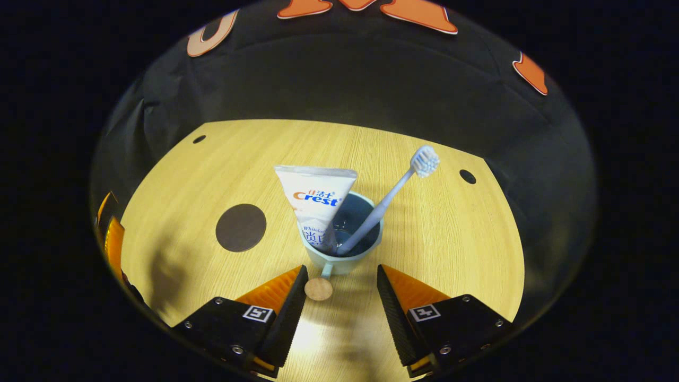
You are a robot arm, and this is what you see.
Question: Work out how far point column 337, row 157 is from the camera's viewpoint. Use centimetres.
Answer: about 33.6 centimetres

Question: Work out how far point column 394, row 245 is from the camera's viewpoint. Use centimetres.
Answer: about 21.8 centimetres

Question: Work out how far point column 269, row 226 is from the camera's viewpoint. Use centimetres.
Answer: about 22.6 centimetres

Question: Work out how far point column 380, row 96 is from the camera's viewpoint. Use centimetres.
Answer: about 33.6 centimetres

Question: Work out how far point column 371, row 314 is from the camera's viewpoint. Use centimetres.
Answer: about 15.5 centimetres

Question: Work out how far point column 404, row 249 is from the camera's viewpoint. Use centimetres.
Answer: about 21.4 centimetres

